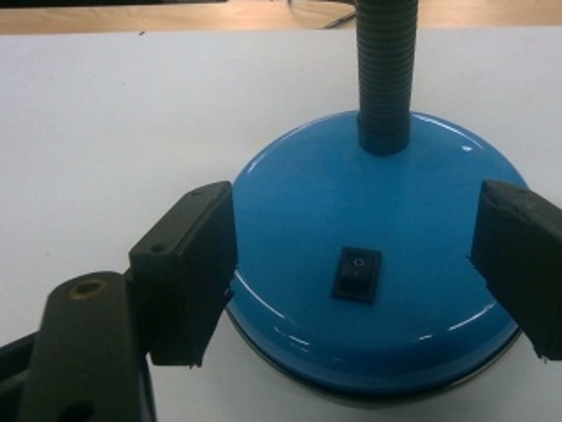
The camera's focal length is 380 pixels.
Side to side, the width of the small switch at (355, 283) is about 0.014 meters.
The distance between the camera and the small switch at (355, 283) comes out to 0.138 meters.
